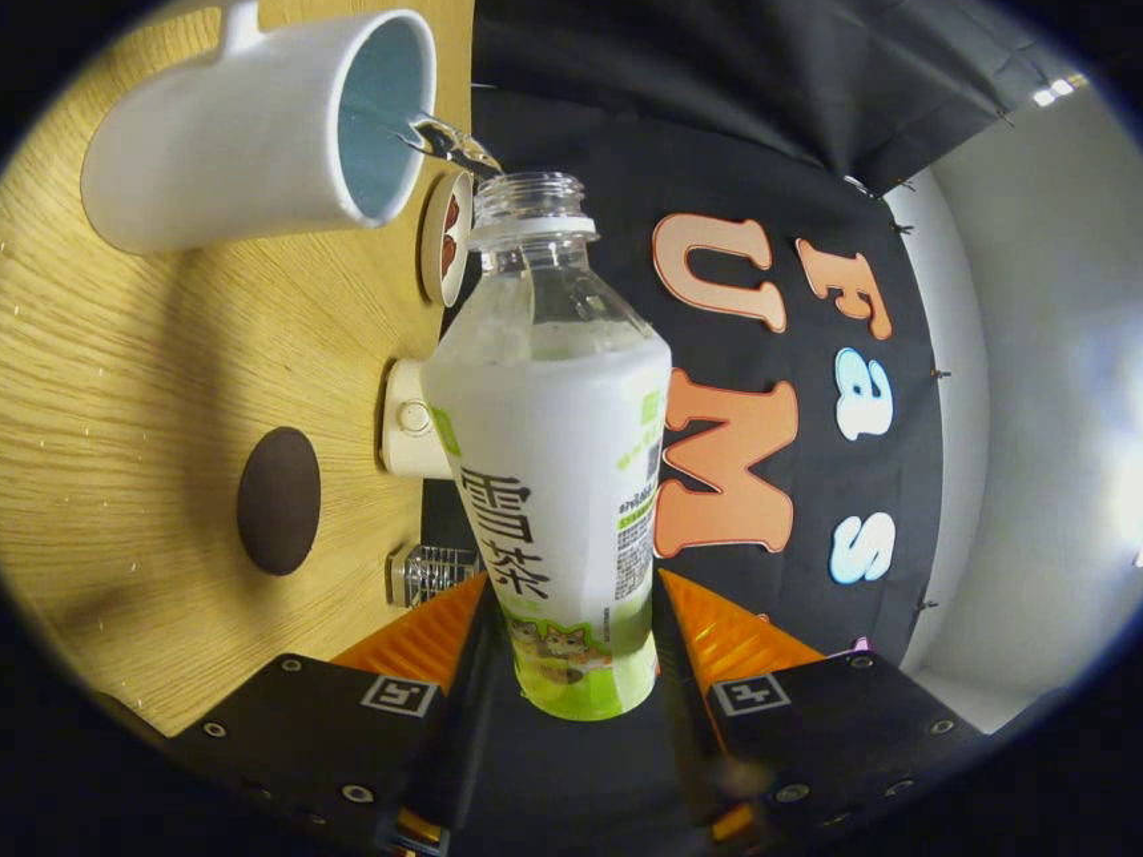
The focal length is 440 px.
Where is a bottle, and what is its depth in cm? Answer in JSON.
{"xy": [547, 369], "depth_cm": 7.6}
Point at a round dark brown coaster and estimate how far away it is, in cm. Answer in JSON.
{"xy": [281, 473], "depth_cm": 21.9}
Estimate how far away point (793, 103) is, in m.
0.775
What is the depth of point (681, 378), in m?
0.737
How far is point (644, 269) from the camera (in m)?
0.781
